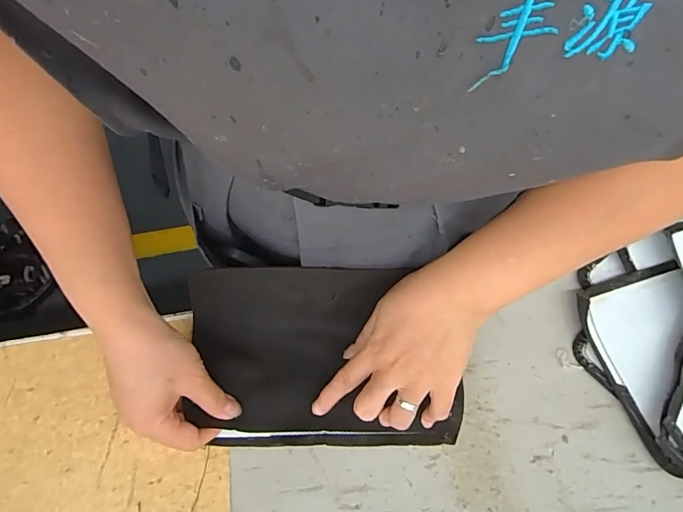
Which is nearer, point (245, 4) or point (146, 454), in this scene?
point (245, 4)

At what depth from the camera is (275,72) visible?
123 mm

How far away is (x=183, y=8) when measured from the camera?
11.2 cm

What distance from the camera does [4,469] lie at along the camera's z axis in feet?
1.083

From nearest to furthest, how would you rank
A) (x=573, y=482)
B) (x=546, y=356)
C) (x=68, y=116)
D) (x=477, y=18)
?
(x=477, y=18) < (x=68, y=116) < (x=573, y=482) < (x=546, y=356)

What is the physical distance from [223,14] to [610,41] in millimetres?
98

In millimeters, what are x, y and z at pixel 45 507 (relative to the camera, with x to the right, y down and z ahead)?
(-222, 189, 318)

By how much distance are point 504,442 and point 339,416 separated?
13.0 cm

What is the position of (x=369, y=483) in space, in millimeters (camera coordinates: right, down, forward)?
(21, 172, 318)

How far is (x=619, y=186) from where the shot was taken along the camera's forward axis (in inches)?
8.84

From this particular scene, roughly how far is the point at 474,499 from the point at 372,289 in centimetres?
17.1

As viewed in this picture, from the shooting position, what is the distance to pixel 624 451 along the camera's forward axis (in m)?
0.320

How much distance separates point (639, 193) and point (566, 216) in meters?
0.035

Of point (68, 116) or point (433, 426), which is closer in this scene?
point (68, 116)

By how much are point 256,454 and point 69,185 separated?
0.761 ft

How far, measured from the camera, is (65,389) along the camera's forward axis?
357 mm

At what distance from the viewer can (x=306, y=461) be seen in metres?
0.327

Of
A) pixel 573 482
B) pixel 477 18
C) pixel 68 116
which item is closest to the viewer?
pixel 477 18

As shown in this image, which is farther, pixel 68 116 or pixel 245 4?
pixel 68 116

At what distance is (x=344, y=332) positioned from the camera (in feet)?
1.155

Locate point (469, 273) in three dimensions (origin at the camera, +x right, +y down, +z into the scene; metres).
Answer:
(0.081, 0.011, 0.268)

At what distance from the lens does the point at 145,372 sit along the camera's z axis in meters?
0.281

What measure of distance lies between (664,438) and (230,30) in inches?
15.01
